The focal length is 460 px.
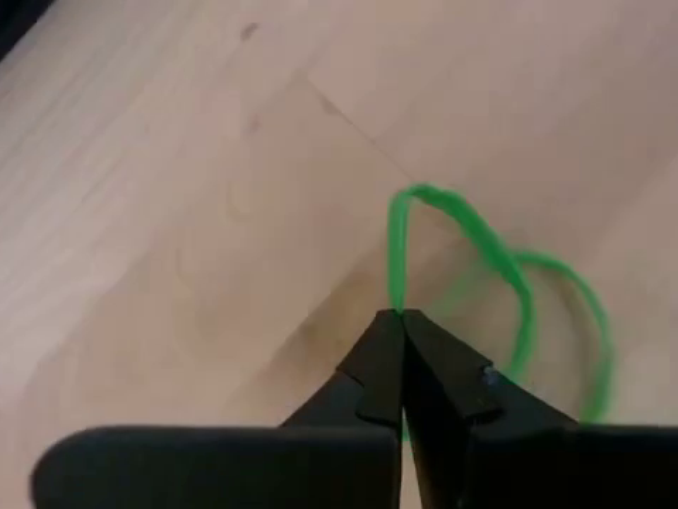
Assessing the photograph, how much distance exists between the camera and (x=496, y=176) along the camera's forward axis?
0.413ft

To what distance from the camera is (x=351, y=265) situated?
0.128 m

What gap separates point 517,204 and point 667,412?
75 millimetres

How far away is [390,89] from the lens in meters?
0.126

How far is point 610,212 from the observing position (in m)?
0.126

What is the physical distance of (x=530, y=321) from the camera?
0.126 m

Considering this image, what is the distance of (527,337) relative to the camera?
0.127 metres

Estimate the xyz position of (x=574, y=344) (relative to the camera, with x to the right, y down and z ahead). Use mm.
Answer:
(67, 26, 127)

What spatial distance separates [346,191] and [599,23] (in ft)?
0.277

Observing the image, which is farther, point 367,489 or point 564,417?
point 564,417

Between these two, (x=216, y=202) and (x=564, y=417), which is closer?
(x=564, y=417)

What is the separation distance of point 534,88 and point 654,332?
7.7 centimetres

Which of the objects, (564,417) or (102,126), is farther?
(102,126)

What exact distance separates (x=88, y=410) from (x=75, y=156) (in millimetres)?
71

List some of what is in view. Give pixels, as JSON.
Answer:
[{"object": "green rubber band", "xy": [514, 275]}]

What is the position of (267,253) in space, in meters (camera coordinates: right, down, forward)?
(-0.020, 0.000, 0.128)

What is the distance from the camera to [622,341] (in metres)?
0.127

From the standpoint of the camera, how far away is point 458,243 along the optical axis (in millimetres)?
127
